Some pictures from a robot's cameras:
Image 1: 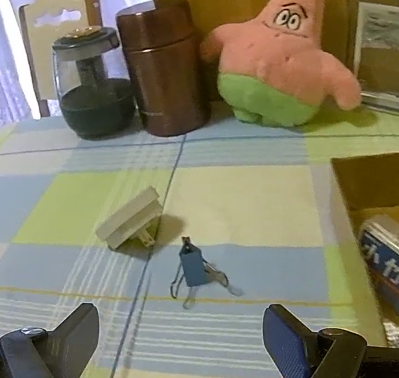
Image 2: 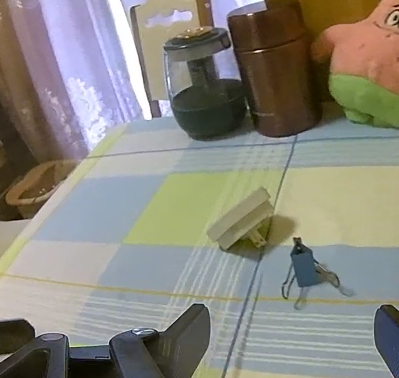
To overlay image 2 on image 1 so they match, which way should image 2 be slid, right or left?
left

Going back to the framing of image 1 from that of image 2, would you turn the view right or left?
right

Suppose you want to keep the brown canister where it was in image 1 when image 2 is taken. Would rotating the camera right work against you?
no

